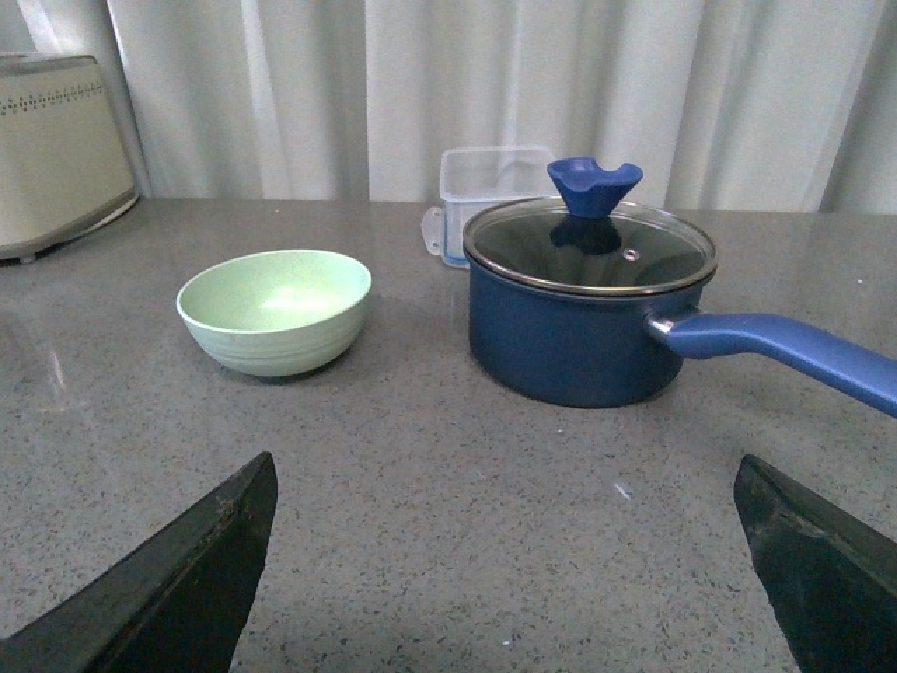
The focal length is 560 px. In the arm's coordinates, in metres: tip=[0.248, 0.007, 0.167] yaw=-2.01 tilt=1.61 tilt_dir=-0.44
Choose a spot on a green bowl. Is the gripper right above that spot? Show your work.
Green bowl: at (276, 310)
Where the gripper would land: below the picture
Gap right in the picture ≈ -0.150 m
Gap up in the picture ≈ 0.328 m
Picture right, in the arm's axes = (cos(yaw), sin(yaw)) = (cos(-2.01), sin(-2.01)) = (-0.425, -0.905)
Picture up, in the arm's axes = (-sin(yaw), cos(yaw)) = (0.905, -0.425)
Move = gap right × picture right + gap up × picture up = -0.150 × (-0.425, -0.905) + 0.328 × (0.905, -0.425) = (0.361, -0.004) m
New position = tip + move = (0.248, 0.007) + (0.361, -0.004) = (0.609, 0.003) m
Distance to move = √(0.361² + (-0.004)²) = 0.361 m
Lined up (within 0.02 m)? 0.361 ≥ 0.02, so no
